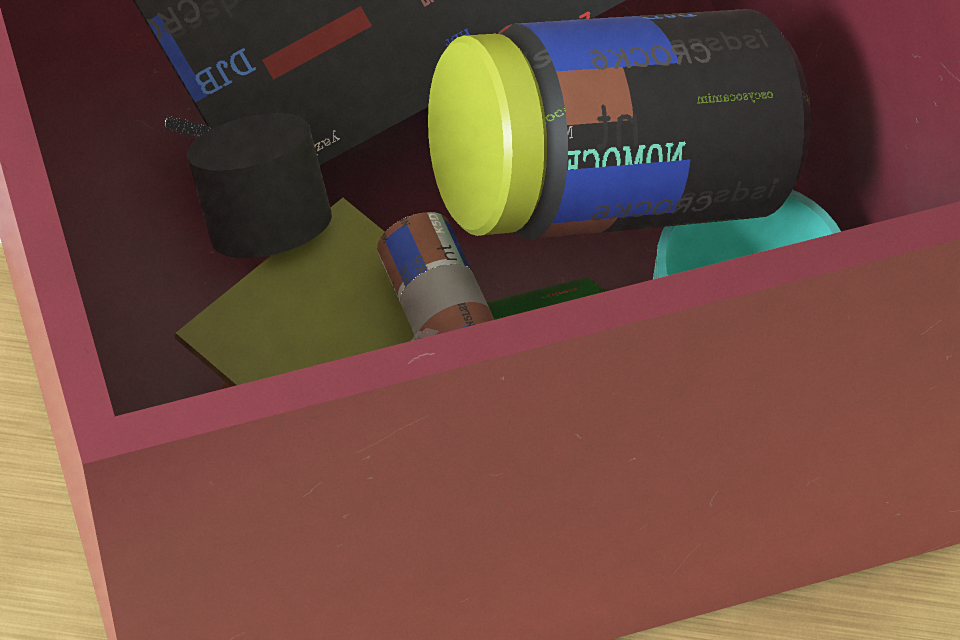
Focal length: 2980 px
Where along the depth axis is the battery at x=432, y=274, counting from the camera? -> about 97.5 cm
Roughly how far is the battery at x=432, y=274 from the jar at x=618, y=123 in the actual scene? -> about 8.2 cm
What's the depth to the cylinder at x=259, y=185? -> about 98.4 cm
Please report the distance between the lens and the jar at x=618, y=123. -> about 94.3 cm
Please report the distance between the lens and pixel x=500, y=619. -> about 98.3 cm
